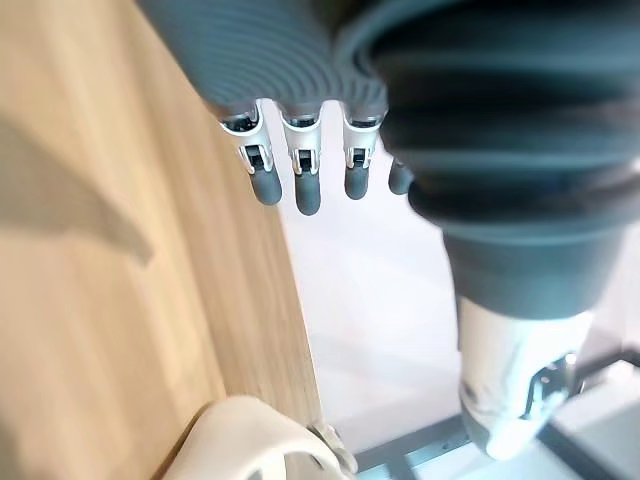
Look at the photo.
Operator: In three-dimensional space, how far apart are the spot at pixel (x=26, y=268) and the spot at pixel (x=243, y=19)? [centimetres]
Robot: 9.9cm
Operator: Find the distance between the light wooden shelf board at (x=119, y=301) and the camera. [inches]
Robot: 4.9in
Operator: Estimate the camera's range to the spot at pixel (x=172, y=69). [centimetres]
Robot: 17.8cm
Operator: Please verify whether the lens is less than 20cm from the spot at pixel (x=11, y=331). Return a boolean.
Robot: true
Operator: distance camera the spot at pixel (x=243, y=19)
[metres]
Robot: 0.056m
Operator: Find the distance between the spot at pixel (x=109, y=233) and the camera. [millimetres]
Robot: 123mm
